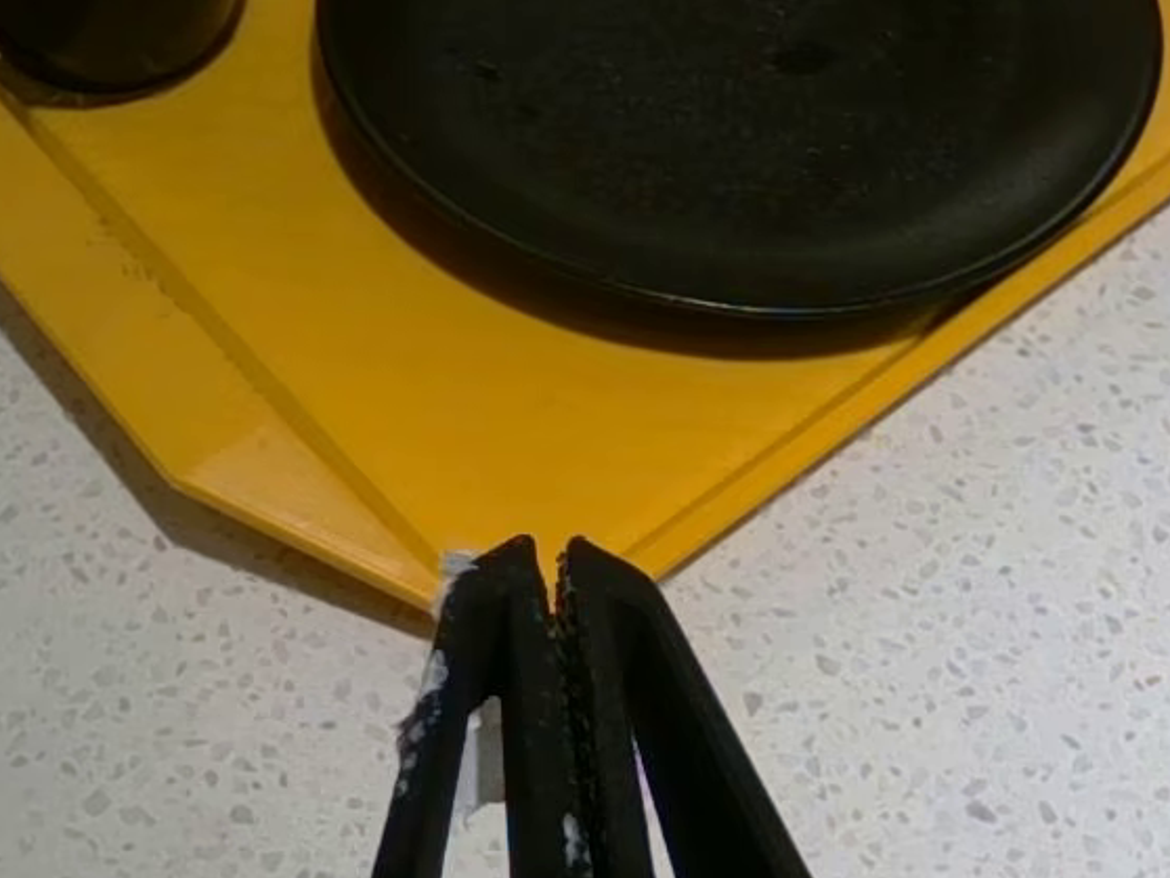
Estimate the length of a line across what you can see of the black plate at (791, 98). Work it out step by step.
Actual size: about 18.9 cm
Opposite edges: (336, 98), (1154, 98)
Apparent size = 1154 - 336 = 818 px
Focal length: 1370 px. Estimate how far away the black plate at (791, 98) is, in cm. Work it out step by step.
Distance from the camera = focal length * actual size / apparent size = 1370 * 18.9 / 818 = 31.7 cm
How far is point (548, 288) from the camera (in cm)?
31.0
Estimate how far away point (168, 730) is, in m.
0.266
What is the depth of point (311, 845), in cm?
25.5
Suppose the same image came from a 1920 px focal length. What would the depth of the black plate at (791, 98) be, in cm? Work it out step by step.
Distance from the camera = focal length * actual size / apparent size = 1920 * 18.9 / 818 = 44.4 cm
